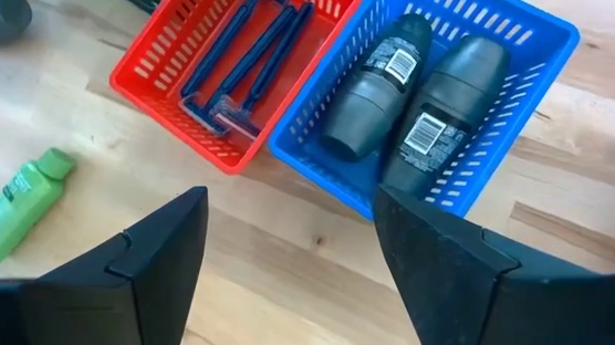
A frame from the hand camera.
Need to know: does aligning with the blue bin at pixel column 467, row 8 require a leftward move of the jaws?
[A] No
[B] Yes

[A] No

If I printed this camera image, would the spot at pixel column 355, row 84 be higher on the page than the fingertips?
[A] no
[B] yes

[B] yes

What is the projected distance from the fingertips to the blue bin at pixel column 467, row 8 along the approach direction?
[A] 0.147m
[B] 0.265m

[A] 0.147m

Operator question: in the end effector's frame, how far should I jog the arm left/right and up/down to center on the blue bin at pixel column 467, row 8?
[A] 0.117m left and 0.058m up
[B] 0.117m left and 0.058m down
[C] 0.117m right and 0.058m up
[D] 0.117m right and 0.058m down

[C] 0.117m right and 0.058m up

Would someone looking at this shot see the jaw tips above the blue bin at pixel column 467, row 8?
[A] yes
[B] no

[B] no

